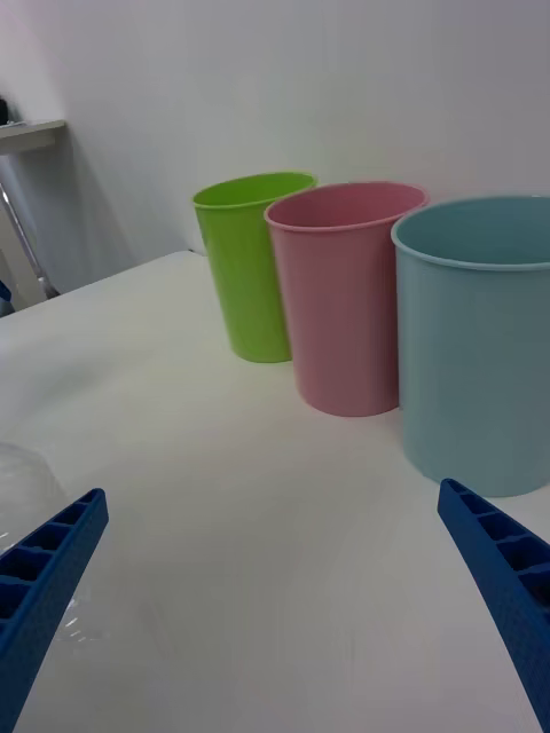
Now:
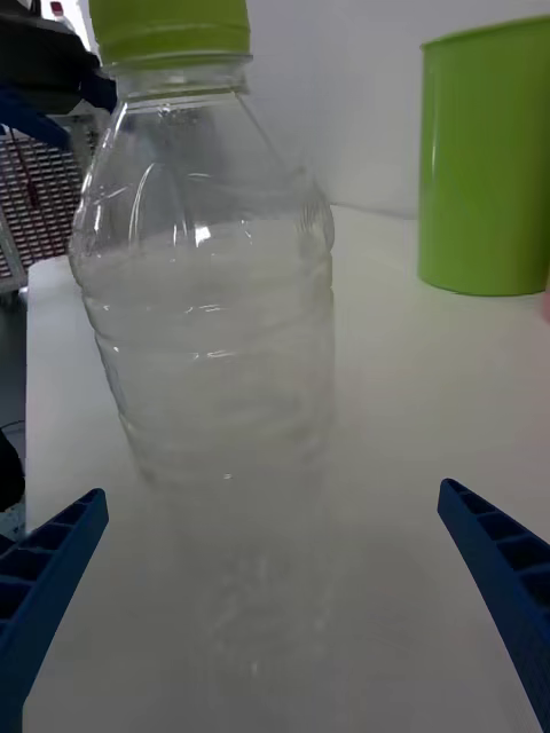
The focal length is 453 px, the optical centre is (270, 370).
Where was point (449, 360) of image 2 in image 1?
[226, 430]
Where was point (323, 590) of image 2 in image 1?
[115, 604]
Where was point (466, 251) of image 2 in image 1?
[249, 335]
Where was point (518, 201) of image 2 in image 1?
[270, 305]
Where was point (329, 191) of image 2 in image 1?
[186, 240]
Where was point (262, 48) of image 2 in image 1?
[110, 111]
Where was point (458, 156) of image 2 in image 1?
[227, 278]
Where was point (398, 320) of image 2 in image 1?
[204, 394]
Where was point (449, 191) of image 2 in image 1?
[228, 298]
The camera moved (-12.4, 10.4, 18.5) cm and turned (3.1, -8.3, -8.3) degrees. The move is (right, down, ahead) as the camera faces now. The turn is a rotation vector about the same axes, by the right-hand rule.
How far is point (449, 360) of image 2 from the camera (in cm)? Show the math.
Match in image 1: (226, 430)
Lens distortion: small
Corrected for the turn = (226, 430) rotated by (-3.1, 8.3, 8.3) degrees = (281, 452)
Parallax in x = 281 - 449 = -168 px
Pixels from centre = 281 - 270 = 11 px
Depth = (focal length * move right - pixels from centre * move ahead) / parallax = (453 * (-12.4) - 11 * 18.5) / (-168) = (-5617.2 - 203.5) / (-168) = -5820.7 / (-168) = 34.6 cm
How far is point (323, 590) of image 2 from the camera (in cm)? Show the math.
Match in image 1: (115, 604)
Lens distortion: small
Corrected for the turn = (115, 604) rotated by (-3.1, 8.3, 8.3) degrees = (149, 605)
Parallax in x = 149 - 323 = -174 px
Pixels from centre = 149 - 270 = -121 px
Depth = (focal length * move right - pixels from centre * move ahead) / parallax = (453 * (-12.4) - (-121) * 18.5) / (-174) = (-5617.2 - (-2238.5)) / (-174) = -3378.7 / (-174) = 19.4 cm
